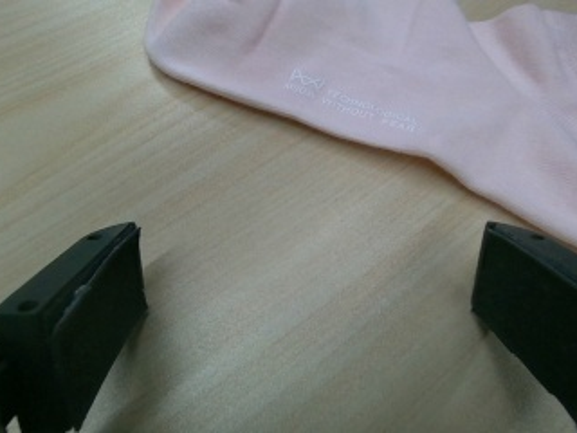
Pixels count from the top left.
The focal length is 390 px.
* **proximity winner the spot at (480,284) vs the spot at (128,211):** The spot at (480,284)
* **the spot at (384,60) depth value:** 6 inches
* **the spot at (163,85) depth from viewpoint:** 5 inches
